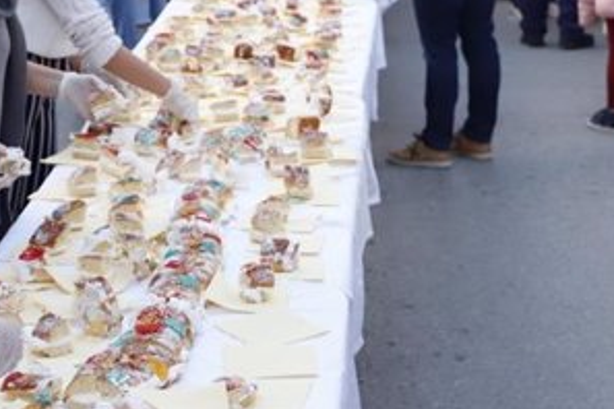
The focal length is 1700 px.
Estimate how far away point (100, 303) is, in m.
3.561
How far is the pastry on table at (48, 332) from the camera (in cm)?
346.3
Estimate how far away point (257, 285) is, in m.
3.754
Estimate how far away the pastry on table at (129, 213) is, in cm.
410.2
